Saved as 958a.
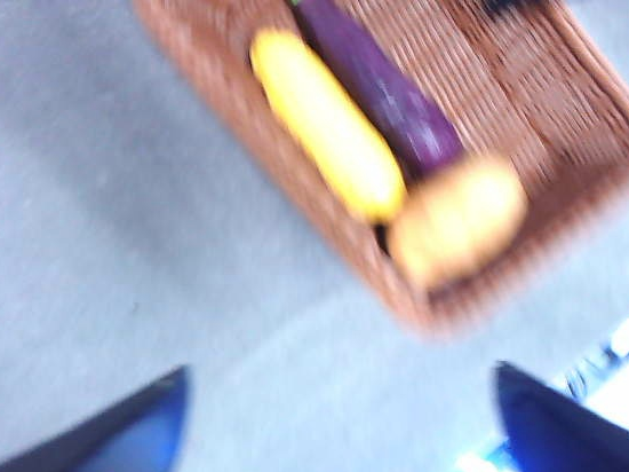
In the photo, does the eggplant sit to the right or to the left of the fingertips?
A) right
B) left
A
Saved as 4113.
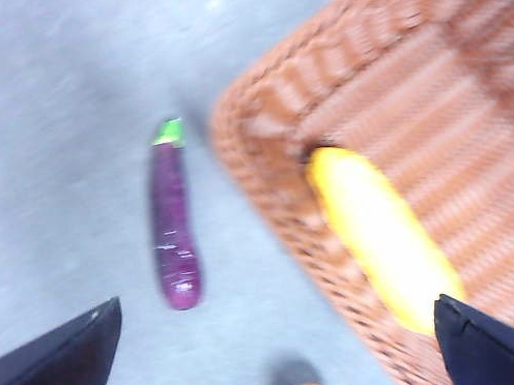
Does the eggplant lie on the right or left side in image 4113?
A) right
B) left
B
